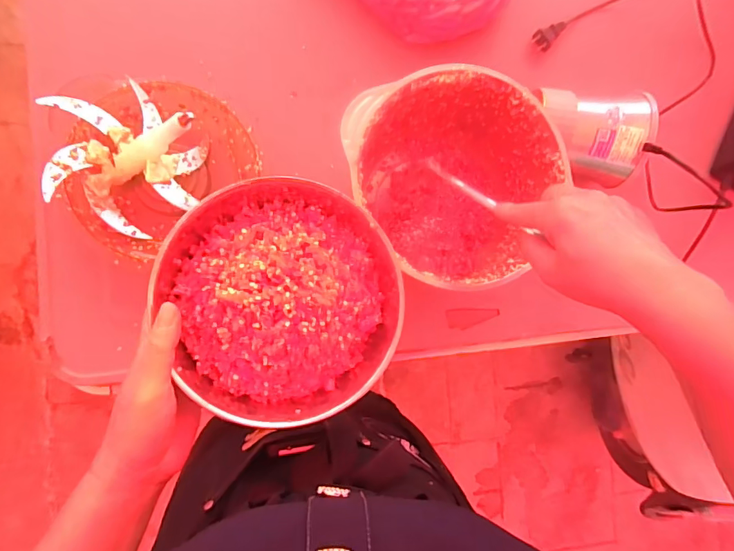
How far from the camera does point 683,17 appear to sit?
22.17 inches

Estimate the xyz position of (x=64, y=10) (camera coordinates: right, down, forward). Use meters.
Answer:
(-0.323, -0.283, 0.471)

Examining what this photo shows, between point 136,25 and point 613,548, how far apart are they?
1879mm

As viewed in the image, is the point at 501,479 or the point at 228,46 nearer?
the point at 228,46

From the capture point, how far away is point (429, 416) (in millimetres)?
1356

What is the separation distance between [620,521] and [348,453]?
1.530 m

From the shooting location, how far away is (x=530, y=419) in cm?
139.6

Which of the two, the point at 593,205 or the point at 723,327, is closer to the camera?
the point at 723,327

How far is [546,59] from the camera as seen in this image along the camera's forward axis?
0.585 meters

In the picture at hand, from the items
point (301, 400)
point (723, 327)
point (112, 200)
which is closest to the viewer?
point (723, 327)

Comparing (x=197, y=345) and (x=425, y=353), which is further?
(x=425, y=353)

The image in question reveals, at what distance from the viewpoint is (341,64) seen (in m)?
0.538

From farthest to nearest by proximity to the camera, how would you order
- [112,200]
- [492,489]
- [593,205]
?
1. [492,489]
2. [112,200]
3. [593,205]

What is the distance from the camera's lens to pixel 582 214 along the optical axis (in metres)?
0.286

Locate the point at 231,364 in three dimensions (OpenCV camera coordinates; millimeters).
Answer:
(-97, 64, 316)

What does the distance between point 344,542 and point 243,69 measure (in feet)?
1.659

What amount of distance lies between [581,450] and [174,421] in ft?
4.796

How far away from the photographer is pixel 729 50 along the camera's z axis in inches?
23.84

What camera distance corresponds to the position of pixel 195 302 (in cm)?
31.6

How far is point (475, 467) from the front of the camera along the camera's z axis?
4.504ft

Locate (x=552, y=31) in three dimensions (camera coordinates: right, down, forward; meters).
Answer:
(0.237, -0.311, 0.561)

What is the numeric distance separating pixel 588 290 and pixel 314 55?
1.403 ft

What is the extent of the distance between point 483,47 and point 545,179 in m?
0.241
